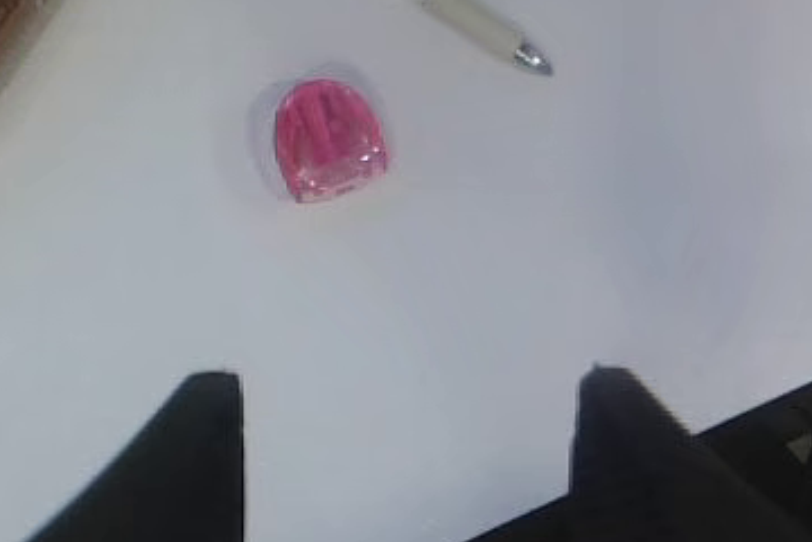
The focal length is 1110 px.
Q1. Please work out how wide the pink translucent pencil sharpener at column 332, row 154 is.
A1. Best guess: 0.036 m.

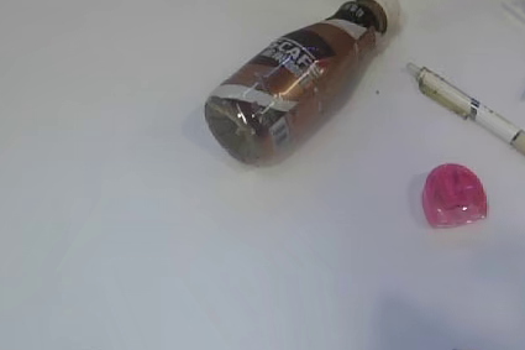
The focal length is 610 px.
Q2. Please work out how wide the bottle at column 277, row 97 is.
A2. Best guess: 0.057 m.

